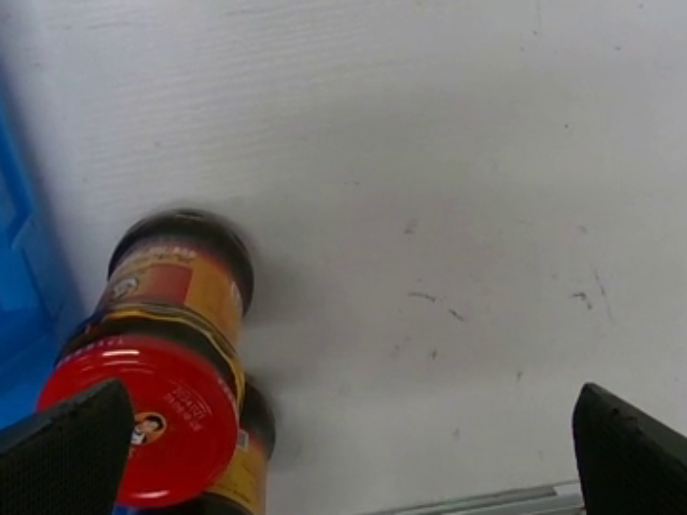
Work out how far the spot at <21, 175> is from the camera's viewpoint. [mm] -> Around 332 millimetres.
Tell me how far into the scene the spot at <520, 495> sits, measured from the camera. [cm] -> Around 44.6 centimetres.
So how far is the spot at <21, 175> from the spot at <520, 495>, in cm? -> Around 32.9 centimetres.
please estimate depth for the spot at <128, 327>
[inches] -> Around 9.9 inches.
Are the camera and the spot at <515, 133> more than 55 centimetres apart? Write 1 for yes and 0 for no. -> 0
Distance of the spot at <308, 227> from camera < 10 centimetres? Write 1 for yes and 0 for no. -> 0
